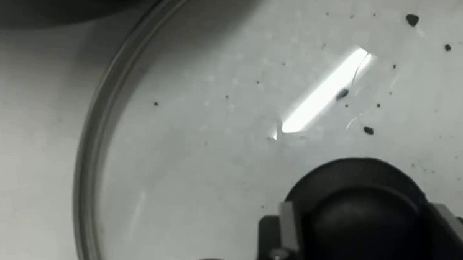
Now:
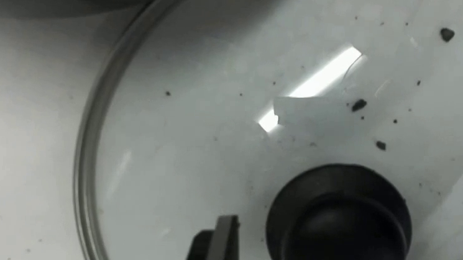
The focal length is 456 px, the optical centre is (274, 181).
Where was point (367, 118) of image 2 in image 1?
[351, 105]
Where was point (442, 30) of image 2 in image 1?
[408, 16]
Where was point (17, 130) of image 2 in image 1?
[6, 158]
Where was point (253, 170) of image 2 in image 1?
[247, 170]
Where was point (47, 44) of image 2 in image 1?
[36, 71]
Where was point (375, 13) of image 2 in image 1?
[344, 7]
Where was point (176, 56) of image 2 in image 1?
[162, 67]
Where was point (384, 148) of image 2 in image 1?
[372, 133]
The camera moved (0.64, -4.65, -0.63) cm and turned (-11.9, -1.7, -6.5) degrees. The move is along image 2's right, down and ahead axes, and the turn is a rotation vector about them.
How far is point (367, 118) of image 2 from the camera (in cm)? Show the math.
Same point in image 1: (351, 105)
Lens distortion: small
Without the rotation = (351, 105) rotated by (11.9, 1.7, 6.5) degrees = (384, 13)
Parallax in y = 13 - 118 = -105 px
Pixels from centre = 13 - 181 = -168 px
Depth = (focal length * move down - pixels from centre * move ahead) / parallax = (456 * (-4.65) - (-168) * (-0.63)) / (-105) = (-2120.4 - 105.84) / (-105) = -2226.24 / (-105) = 21.2 cm
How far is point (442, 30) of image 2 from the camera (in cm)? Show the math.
Same point in image 1: (408, 16)
Lens distortion: small
Without the rotation = (408, 16) rotated by (11.9, 1.7, 6.5) degrees = (463, -84)
Parallax in y = -84 - 30 = -114 px
Pixels from centre = -84 - 181 = -265 px
Depth = (focal length * move down - pixels from centre * move ahead) / parallax = (456 * (-4.65) - (-265) * (-0.63)) / (-114) = (-2120.4 - 166.95) / (-114) = -2287.35 / (-114) = 20.1 cm
